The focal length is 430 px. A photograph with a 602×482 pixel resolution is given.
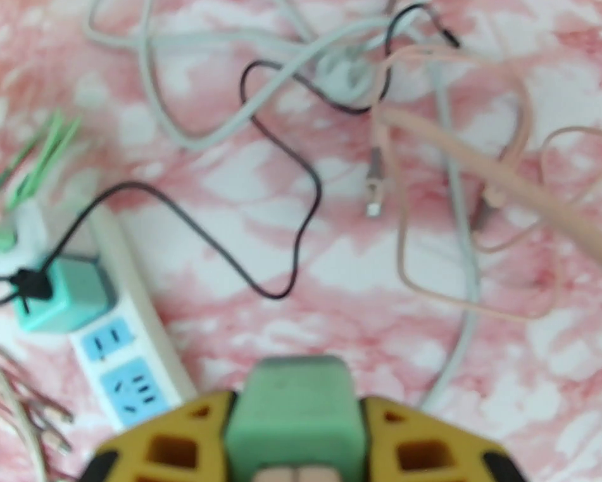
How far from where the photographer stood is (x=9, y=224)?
17.1 centimetres

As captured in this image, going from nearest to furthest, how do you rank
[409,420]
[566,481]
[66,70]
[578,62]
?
[409,420] < [566,481] < [578,62] < [66,70]

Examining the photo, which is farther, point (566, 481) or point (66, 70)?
point (66, 70)

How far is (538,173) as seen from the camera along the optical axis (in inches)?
9.30

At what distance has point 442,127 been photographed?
243mm

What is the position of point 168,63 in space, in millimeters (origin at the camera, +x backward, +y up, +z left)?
(-263, 121, 92)

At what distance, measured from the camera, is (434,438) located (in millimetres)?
70

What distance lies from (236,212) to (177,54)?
12.3 cm

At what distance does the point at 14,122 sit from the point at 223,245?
209mm

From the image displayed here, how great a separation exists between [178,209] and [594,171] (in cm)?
27.6

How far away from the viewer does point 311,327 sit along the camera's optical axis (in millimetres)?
233

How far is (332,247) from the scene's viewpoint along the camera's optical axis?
0.239 meters

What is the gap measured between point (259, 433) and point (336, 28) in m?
0.262

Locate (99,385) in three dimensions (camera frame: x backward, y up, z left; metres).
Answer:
(-0.206, -0.083, 0.112)

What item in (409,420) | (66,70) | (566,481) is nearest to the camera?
(409,420)

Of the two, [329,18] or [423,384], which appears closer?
[423,384]

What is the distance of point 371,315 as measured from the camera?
232mm

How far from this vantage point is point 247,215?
0.244m

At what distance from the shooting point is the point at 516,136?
9.44 inches

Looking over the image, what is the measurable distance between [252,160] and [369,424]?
19.6cm

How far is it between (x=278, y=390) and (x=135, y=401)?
163 millimetres

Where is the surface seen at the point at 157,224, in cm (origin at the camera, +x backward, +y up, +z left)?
(-24.7, 0.9, 8.7)

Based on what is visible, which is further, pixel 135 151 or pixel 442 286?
pixel 135 151
